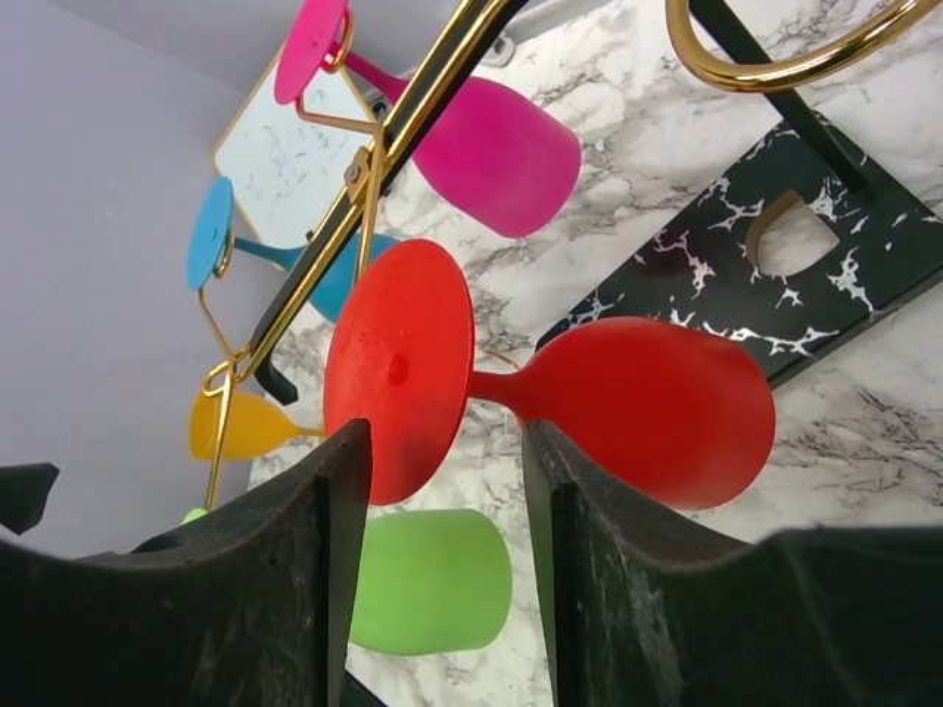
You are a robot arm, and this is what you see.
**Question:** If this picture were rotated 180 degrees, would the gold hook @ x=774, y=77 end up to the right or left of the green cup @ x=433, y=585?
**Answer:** left

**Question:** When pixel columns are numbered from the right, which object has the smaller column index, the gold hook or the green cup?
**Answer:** the gold hook

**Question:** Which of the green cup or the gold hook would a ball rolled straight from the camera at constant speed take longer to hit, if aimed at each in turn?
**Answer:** the green cup

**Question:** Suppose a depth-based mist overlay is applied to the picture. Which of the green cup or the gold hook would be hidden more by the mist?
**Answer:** the green cup

